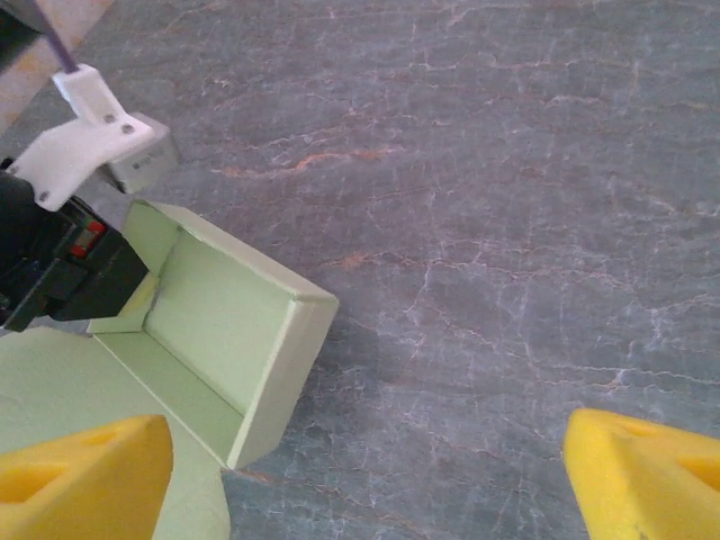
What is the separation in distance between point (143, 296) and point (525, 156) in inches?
11.58

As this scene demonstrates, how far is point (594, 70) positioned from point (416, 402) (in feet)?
0.97

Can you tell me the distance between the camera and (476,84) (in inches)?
14.89

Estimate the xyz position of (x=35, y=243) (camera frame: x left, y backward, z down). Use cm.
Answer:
(16.7, -22.1, -1.2)

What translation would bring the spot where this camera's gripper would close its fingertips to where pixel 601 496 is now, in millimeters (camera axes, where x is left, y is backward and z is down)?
(-44, 12, 8)

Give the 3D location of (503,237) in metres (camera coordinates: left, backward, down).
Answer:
(-0.101, -0.318, -0.021)

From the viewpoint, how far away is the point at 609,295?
11.11 inches

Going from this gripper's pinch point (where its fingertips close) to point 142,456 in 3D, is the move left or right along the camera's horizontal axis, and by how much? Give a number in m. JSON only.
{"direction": "left", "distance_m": 0.043}

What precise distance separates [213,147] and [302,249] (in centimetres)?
16.6

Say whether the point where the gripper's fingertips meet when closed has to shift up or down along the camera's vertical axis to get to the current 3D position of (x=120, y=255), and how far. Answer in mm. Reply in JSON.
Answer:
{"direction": "up", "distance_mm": 41}

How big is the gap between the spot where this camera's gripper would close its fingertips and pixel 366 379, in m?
0.22

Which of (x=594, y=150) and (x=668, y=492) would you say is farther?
(x=594, y=150)

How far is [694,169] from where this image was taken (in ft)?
0.97

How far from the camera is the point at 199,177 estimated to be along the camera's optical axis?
43.3 centimetres

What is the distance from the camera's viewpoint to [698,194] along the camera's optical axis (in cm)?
29.0

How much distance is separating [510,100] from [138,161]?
0.932 ft

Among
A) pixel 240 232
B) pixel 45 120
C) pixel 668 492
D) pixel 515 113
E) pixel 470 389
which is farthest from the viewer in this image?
pixel 45 120

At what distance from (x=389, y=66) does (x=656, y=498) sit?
0.42m

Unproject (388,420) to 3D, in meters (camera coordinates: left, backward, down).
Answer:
(-0.016, -0.292, 0.102)

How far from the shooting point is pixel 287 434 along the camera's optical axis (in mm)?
308

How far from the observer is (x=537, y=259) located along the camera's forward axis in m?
0.30

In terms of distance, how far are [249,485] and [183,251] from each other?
0.552 ft

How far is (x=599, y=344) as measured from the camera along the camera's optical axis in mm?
273

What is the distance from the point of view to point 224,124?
45.3 cm

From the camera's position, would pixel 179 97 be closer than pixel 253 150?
No

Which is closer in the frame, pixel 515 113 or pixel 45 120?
pixel 515 113

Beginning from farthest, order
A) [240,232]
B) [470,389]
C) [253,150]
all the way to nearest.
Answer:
1. [253,150]
2. [240,232]
3. [470,389]
